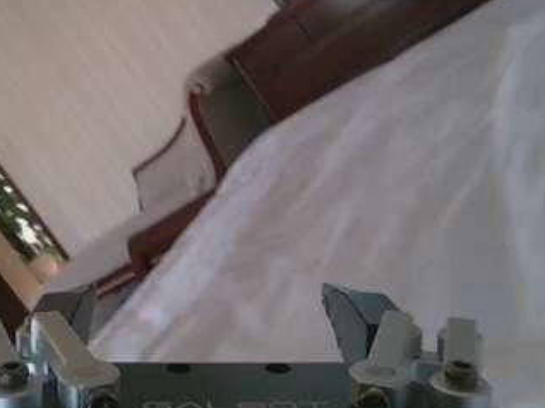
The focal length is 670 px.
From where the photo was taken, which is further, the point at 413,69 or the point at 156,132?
the point at 156,132

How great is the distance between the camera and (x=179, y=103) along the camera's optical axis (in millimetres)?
3929

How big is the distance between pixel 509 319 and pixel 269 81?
2880mm

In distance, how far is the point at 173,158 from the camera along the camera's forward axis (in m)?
3.95

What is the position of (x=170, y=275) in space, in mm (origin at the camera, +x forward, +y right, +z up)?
(1056, -161, -111)

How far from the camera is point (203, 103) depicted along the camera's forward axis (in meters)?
3.12

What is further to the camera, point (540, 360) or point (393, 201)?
point (393, 201)

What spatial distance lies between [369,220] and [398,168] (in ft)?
0.36

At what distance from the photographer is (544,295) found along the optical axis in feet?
1.42

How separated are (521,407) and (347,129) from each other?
77.5 cm

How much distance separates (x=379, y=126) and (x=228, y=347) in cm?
47.7

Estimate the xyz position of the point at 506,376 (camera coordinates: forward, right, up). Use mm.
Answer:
(397, 126, -94)

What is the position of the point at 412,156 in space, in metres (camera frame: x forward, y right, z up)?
(0.790, 0.156, 0.055)

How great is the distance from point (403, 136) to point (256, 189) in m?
0.31

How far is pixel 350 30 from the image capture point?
3.02 m

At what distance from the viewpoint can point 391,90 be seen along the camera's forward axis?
116.6 centimetres

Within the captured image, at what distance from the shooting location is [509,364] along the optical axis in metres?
0.40

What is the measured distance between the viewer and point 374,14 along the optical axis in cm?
296.1

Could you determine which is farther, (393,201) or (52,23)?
(52,23)

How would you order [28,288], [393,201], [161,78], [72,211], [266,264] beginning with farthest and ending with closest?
[28,288], [72,211], [161,78], [266,264], [393,201]

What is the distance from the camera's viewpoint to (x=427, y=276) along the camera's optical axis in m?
0.53

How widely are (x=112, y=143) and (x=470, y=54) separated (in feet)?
11.28

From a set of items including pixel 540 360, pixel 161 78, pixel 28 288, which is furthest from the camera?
pixel 28 288
